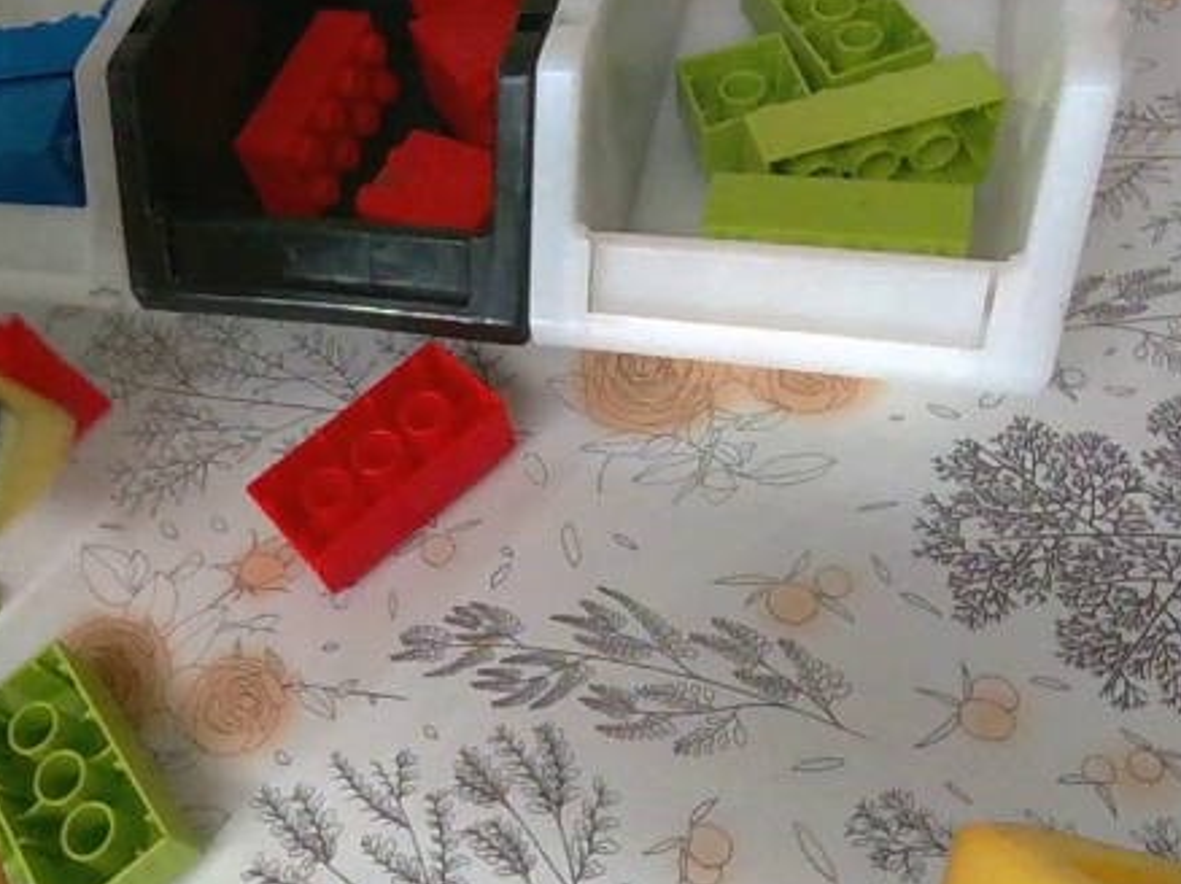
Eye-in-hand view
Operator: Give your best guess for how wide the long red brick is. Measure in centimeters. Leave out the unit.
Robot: 3.7
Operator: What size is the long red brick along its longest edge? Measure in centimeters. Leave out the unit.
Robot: 6.4
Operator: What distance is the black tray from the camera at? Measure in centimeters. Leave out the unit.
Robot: 28.4
